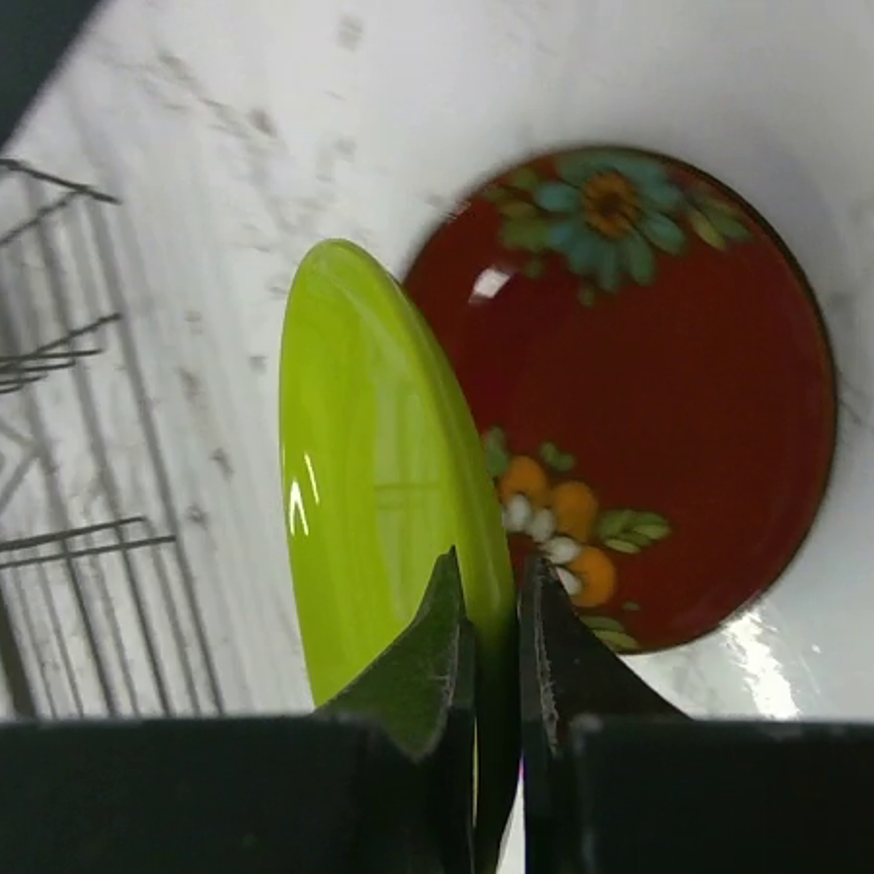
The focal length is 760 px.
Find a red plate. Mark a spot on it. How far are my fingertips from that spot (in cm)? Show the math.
Where the fingertips would meet: pixel (504, 573), depth: about 14.9 cm
Red plate: pixel (626, 324), depth: about 23.6 cm
Forward = object depth - fingertip depth = 23.6 - 14.9 = 8.7 cm
Right of the fingertips: about 3.7 cm
Down from the fingertips: about -6.5 cm
Straight-line distance = sqrt(forward^2 + right^2 + down^2) = sqrt(8.7^2 + 3.7^2 + (-6.5)^2) = 11.5 cm
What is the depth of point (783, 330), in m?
0.203
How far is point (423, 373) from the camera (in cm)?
12.9
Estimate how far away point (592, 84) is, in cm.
23.5
